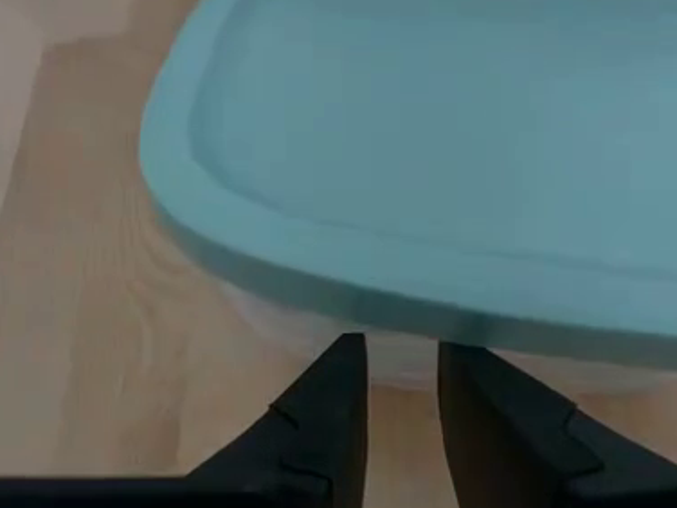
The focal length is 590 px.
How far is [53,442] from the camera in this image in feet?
0.659

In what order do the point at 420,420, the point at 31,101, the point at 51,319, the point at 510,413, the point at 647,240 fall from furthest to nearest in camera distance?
1. the point at 31,101
2. the point at 51,319
3. the point at 420,420
4. the point at 647,240
5. the point at 510,413

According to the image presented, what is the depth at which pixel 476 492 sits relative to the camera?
3.27 inches

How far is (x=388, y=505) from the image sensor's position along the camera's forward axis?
6.94 inches

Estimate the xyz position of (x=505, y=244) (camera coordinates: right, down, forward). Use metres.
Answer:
(0.030, -0.002, 0.106)

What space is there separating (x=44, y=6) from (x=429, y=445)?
30.5 centimetres

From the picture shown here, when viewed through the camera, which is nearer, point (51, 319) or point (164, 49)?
point (51, 319)

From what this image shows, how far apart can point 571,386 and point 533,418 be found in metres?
0.125

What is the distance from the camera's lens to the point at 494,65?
0.135 metres

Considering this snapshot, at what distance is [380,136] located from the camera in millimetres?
120

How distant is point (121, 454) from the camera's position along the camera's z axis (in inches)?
7.69

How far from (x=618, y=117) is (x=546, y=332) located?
0.202 feet

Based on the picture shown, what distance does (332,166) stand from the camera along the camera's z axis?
0.375 feet

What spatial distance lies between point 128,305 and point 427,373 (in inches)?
4.60

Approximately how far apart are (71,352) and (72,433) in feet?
0.100

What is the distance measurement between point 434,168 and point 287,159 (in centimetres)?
2.9

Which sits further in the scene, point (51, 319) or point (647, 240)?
point (51, 319)

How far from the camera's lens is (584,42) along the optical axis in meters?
0.142

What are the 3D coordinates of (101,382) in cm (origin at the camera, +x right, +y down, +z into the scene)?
(-8.5, 4.6, 20.9)

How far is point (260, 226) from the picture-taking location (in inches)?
3.94

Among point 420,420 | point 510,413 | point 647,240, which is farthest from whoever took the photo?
point 420,420

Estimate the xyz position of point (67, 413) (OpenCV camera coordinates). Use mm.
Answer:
(-95, 56, 205)

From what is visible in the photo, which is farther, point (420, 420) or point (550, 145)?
point (420, 420)
